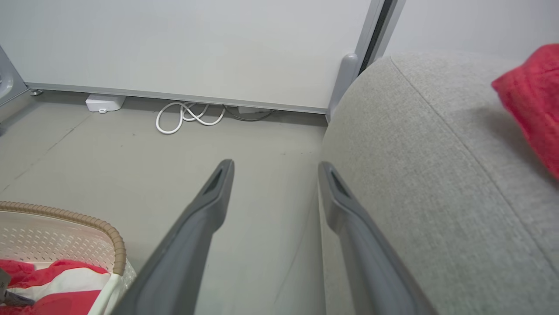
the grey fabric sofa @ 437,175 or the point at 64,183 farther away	the point at 64,183
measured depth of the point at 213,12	469 mm
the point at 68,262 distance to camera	316 mm
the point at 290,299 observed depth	349 mm
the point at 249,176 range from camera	526 mm
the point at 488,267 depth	93 mm
